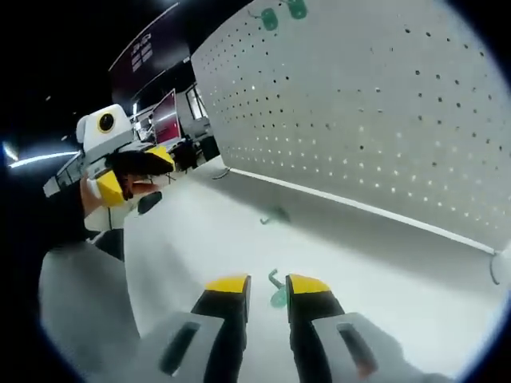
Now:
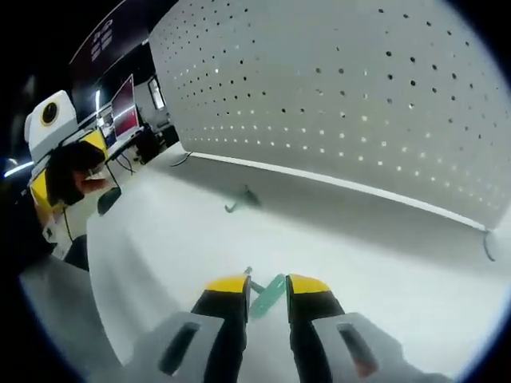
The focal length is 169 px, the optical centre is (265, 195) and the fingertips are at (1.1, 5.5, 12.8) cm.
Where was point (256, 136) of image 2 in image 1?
[291, 160]
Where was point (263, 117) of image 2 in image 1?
[297, 144]
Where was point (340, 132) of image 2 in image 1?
[360, 162]
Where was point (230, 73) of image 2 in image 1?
[265, 91]
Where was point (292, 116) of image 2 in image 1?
[321, 146]
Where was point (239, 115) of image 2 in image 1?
[276, 138]
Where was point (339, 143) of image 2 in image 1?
[359, 171]
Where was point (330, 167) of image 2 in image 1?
[350, 191]
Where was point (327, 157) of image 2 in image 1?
[349, 183]
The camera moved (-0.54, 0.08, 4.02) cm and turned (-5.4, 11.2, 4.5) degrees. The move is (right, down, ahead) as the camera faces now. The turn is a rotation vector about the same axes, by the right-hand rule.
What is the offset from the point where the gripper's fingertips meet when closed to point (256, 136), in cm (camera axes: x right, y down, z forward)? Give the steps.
Match in image 1: (291, 160)
Lens distortion: small
With the camera's turn undone = (291, 160) rotated by (5.4, -11.2, -4.5) degrees = (254, 143)
Disparity in y = 143 − 136 = 7 px, too small to triangulate
Estimated depth ≈ 25.0 cm
Right of the camera ≈ -1.4 cm
Down from the camera ≈ -9.2 cm
Offset = (right, down, depth) − fingertips = (-1.4, -9.2, 25.0) − (1.1, 5.5, 12.8) = (-2.5, -14.7, 12.2) cm
Would the fingertips close on that exact spot? no
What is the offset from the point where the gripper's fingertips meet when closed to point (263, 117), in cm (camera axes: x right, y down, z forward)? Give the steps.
Match in image 1: (297, 144)
Lens distortion: too large to triangulate
Estimated depth ≈ 22.0 cm
Right of the camera ≈ -0.2 cm
Down from the camera ≈ -11.0 cm
Offset = (right, down, depth) − fingertips = (-0.2, -11.0, 22.0) − (1.1, 5.5, 12.8) = (-1.3, -16.5, 9.2) cm
Would the fingertips close on that exact spot? no
